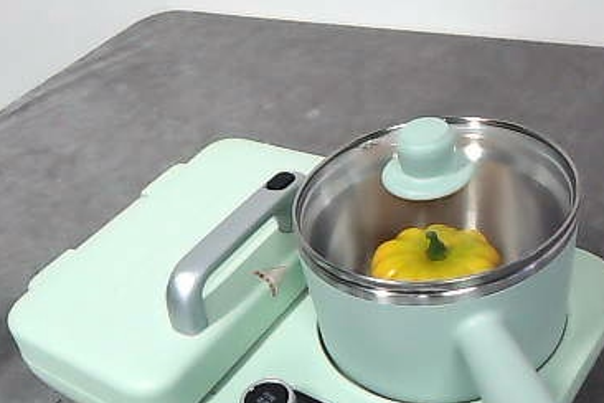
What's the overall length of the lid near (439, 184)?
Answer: Approximately 6.0 in.
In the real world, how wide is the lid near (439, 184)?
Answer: Approximately 3.9 in.
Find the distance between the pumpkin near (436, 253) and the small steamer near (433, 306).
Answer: Approximately 2.3 in.
